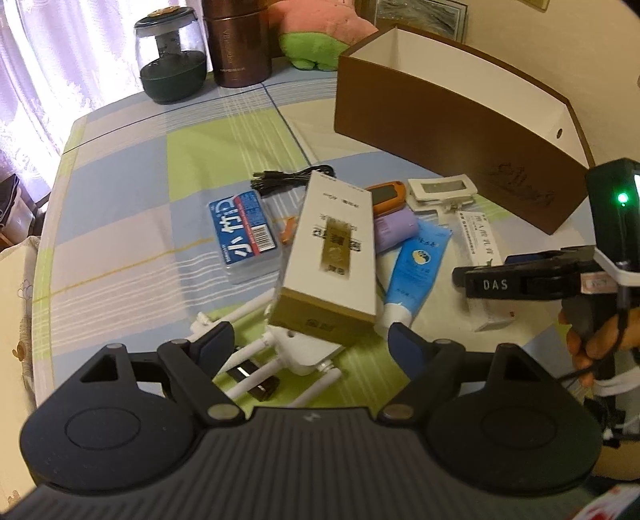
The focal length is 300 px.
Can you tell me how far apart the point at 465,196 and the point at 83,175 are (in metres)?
0.52

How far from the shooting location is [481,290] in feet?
0.62

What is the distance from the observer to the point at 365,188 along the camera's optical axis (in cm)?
33.5

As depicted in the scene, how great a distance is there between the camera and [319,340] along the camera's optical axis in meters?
0.21

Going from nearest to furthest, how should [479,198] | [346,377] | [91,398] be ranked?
[91,398] → [346,377] → [479,198]

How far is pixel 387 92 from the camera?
0.969ft

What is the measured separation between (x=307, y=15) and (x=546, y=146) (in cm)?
42.3

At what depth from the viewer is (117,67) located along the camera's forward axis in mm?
943

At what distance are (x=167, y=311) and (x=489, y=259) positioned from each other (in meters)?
0.30

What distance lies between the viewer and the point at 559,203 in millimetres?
265

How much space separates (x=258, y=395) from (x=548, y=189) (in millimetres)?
371

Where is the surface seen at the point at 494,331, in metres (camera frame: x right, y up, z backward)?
(0.179, -0.076, -0.246)

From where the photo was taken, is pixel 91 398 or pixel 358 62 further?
pixel 358 62

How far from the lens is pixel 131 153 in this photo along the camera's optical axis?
1.183ft

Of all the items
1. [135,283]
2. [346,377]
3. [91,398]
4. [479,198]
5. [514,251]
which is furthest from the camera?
[479,198]

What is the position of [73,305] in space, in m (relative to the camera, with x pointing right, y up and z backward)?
(-0.255, -0.055, -0.242)

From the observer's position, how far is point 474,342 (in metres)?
0.24

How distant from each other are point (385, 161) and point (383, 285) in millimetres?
174

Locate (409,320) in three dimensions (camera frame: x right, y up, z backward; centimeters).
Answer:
(8.1, -5.5, -23.5)

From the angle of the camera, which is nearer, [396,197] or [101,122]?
[396,197]

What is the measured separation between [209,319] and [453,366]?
0.637 feet

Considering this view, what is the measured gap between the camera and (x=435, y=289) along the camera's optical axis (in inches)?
10.65

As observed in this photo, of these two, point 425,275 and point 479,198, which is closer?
point 425,275
